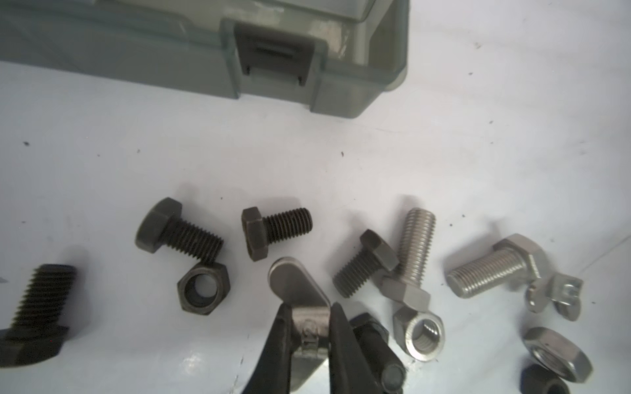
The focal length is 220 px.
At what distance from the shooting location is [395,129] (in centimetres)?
14.0

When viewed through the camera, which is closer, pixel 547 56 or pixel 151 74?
pixel 151 74

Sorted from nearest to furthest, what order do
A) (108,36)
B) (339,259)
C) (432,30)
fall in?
(108,36) → (339,259) → (432,30)

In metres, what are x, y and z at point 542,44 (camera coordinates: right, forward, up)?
(0.174, 0.167, 0.104)

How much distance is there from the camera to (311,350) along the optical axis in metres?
0.070

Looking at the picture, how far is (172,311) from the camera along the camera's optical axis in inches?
4.34

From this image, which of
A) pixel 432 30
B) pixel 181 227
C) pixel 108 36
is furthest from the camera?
pixel 432 30

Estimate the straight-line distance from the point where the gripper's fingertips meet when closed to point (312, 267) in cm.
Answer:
3.1

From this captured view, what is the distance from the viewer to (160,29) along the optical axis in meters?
0.075

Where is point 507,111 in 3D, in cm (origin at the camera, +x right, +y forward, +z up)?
(13.8, 15.6, 5.3)

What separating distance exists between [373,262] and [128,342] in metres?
0.124

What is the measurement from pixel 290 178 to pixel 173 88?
0.076m

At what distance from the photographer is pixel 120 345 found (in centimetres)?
10.6

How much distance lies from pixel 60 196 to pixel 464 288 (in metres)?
0.213

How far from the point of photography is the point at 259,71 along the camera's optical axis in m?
0.088

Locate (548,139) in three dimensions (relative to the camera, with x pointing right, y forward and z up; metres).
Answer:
(0.171, 0.159, 0.035)

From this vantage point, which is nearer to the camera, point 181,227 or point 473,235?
point 181,227

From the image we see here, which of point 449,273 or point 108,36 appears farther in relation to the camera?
point 449,273

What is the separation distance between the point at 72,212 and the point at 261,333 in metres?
0.108

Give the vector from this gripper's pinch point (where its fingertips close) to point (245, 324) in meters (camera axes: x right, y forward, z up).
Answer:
(-0.034, 0.021, -0.014)

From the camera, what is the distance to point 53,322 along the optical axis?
0.315 feet

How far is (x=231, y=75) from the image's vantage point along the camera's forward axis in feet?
0.318

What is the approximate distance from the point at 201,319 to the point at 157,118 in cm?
10.1

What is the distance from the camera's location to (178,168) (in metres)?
0.117

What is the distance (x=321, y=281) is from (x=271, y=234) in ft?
0.132

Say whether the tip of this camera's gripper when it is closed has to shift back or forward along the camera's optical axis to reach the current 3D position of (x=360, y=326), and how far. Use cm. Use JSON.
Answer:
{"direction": "forward", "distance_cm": 2.2}

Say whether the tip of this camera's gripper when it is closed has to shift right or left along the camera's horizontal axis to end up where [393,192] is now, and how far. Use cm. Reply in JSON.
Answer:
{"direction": "right", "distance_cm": 5.0}
